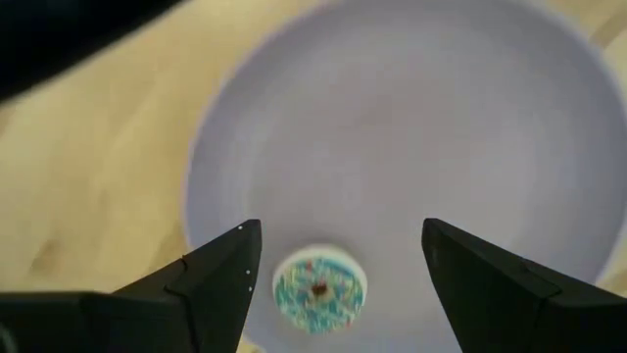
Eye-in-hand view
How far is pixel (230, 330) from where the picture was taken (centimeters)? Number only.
8.0

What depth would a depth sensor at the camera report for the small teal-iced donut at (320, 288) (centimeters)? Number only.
16.0

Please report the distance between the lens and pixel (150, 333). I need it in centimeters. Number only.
4.7

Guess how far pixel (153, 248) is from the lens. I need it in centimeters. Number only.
17.7

